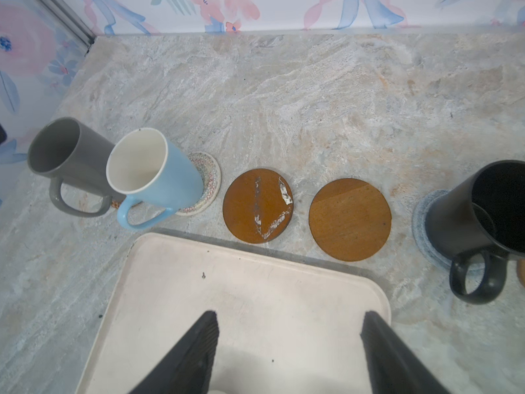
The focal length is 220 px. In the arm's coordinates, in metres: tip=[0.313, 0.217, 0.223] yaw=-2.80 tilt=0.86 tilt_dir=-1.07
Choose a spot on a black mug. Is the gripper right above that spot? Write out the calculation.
Black mug: pixel (506, 216)
Spot straight below the gripper: (315, 300)
Error right in the picture ≈ 0.221 m
Error up in the picture ≈ 0.083 m
Picture right, in the arm's axes = (cos(yaw), sin(yaw)) = (cos(-2.80), sin(-2.80)) = (-0.942, -0.335)
Picture up, in the arm's axes = (-sin(yaw), cos(yaw)) = (0.335, -0.942)
Move = error right × picture right + error up × picture up = 0.221 × (-0.942, -0.335) + 0.083 × (0.335, -0.942) = (-0.180, -0.152) m
Goal = tip + move = (0.313, 0.217) + (-0.180, -0.152) = (0.133, 0.065) m
Distance to move = √((-0.180)² + (-0.152)²) = 0.236 m
Lined up (within 0.02 m)? 0.236 ≥ 0.02, so no
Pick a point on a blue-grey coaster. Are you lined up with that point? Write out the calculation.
Blue-grey coaster: pixel (438, 260)
Spot straight below the gripper: (315, 300)
Error right in the picture ≈ 0.154 m
Error up in the picture ≈ 0.043 m
Picture right, in the arm's axes = (cos(yaw), sin(yaw)) = (cos(-2.80), sin(-2.80)) = (-0.942, -0.335)
Picture up, in the arm's axes = (-sin(yaw), cos(yaw)) = (0.335, -0.942)
Move = error right × picture right + error up × picture up = 0.154 × (-0.942, -0.335) + 0.043 × (0.335, -0.942) = (-0.131, -0.092) m
Goal = tip + move = (0.313, 0.217) + (-0.131, -0.092) = (0.182, 0.125) m
Distance to move = √((-0.131)² + (-0.092)²) = 0.160 m
Lined up (within 0.02 m)? 0.160 ≥ 0.02, so no
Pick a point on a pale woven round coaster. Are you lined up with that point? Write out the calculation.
Pale woven round coaster: pixel (204, 162)
Spot straight below the gripper: (315, 300)
Error right in the picture ≈ -0.176 m
Error up in the picture ≈ 0.203 m
Picture right, in the arm's axes = (cos(yaw), sin(yaw)) = (cos(-2.80), sin(-2.80)) = (-0.942, -0.335)
Picture up, in the arm's axes = (-sin(yaw), cos(yaw)) = (0.335, -0.942)
Move = error right × picture right + error up × picture up = -0.176 × (-0.942, -0.335) + 0.203 × (0.335, -0.942) = (0.234, -0.132) m
Goal = tip + move = (0.313, 0.217) + (0.234, -0.132) = (0.547, 0.085) m
Distance to move = √(0.234² + (-0.132)²) = 0.269 m
Lined up (within 0.02 m)? 0.269 ≥ 0.02, so no
